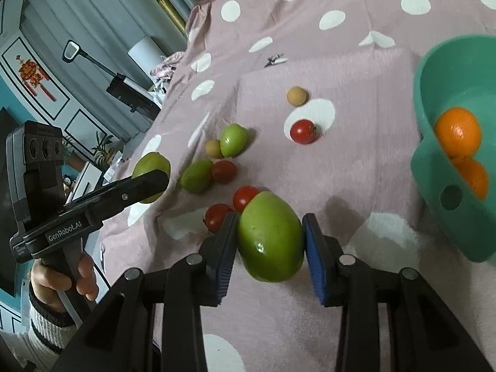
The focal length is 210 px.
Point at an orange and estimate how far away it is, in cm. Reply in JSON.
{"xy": [454, 133], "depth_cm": 11.7}
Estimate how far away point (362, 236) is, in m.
0.135
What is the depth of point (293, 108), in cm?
28.3
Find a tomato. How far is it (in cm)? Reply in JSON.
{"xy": [239, 202], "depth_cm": 20.4}
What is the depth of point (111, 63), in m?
1.153
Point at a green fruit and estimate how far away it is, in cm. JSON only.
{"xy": [270, 229], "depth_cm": 9.8}
